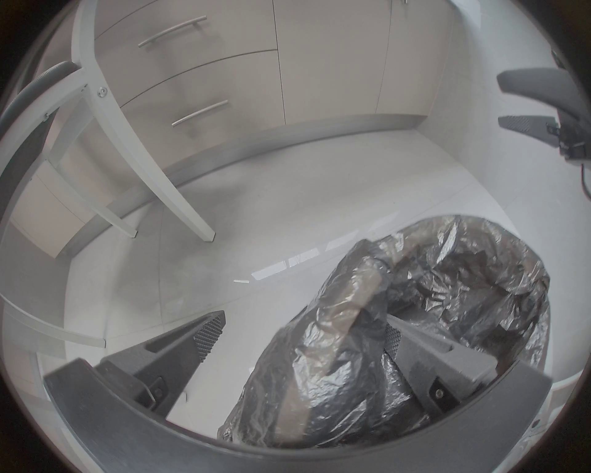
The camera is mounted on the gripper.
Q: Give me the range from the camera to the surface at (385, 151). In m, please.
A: Roughly 0.540 m from the viewpoint.
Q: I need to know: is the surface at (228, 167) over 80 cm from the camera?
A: no
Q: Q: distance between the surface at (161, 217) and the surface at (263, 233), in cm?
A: Estimated: 37.9 cm.
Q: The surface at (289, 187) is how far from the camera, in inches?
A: 17.6 in.
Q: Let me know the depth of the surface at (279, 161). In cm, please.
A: It's 51.6 cm away.
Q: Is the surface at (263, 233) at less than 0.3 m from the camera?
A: no
